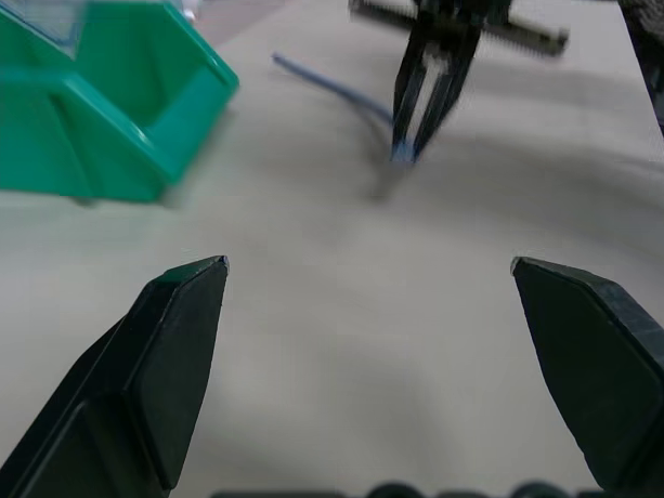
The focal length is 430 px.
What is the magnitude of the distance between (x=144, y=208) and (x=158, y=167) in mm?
41

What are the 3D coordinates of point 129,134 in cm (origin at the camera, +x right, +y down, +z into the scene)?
(-9.1, -5.2, 19.2)

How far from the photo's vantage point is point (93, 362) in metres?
0.063

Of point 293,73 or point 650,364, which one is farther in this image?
point 293,73

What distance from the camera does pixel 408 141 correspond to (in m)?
0.249

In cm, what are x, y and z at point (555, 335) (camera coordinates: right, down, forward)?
(4.4, 1.7, 8.4)

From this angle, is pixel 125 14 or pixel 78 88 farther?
pixel 125 14

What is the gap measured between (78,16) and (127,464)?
28.3 cm

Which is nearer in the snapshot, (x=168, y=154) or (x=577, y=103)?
(x=168, y=154)

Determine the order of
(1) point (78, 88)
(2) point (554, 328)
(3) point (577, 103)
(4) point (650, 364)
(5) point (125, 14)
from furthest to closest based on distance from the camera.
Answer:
(3) point (577, 103) > (5) point (125, 14) > (1) point (78, 88) > (2) point (554, 328) > (4) point (650, 364)

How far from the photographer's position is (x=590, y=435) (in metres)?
0.072

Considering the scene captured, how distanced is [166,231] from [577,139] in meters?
0.281

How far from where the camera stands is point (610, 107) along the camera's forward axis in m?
0.338

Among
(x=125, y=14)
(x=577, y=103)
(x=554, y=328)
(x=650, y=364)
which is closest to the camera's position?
(x=650, y=364)

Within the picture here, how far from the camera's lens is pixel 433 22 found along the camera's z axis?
0.755 feet

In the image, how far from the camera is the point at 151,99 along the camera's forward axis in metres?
0.281

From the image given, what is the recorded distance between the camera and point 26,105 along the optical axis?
0.606ft

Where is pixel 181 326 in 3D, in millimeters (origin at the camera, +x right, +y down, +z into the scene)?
(-26, 13, 73)

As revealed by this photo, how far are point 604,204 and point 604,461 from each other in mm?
220

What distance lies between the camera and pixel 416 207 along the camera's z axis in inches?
9.39

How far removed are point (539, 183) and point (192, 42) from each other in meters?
0.227

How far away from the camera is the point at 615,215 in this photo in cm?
23.9

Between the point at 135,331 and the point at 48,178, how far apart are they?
0.194m
